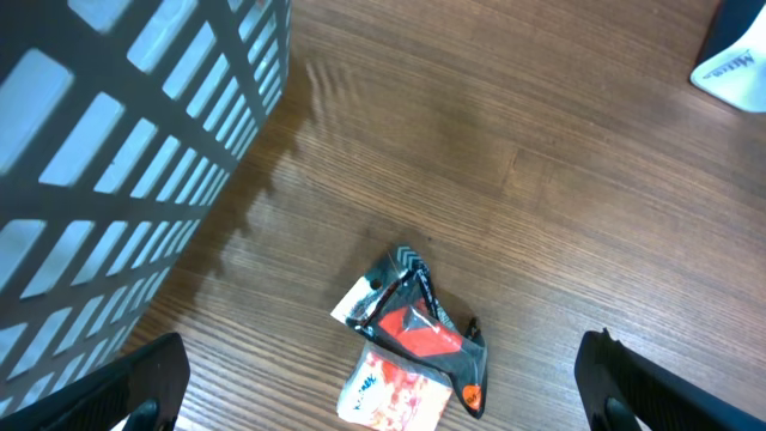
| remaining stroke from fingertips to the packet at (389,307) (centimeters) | 16.9 |
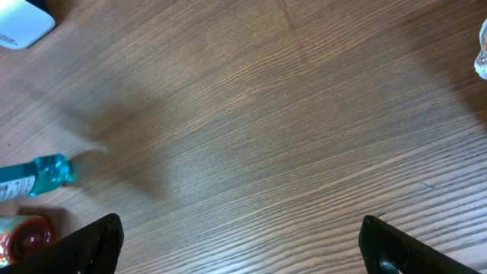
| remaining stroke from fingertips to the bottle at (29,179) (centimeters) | 17.7 |
